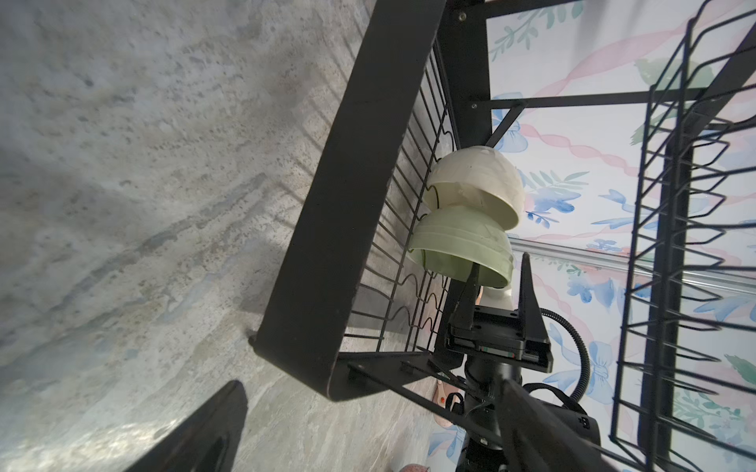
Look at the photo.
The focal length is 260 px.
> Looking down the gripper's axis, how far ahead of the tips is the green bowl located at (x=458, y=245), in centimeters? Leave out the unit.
15.2
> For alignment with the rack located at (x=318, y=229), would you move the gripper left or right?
left
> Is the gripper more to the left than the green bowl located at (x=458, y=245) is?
yes
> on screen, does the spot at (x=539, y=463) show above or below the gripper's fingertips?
below
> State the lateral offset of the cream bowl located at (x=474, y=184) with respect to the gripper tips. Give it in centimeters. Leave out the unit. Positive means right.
10.0
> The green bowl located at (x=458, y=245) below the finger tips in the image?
no
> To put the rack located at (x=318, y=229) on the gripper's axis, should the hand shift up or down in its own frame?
up
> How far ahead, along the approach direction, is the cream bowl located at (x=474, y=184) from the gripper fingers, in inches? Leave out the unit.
7.5
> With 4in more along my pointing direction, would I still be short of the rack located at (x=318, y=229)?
no
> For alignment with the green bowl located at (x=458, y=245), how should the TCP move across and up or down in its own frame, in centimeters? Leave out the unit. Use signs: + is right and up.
[7.8, -2.5]
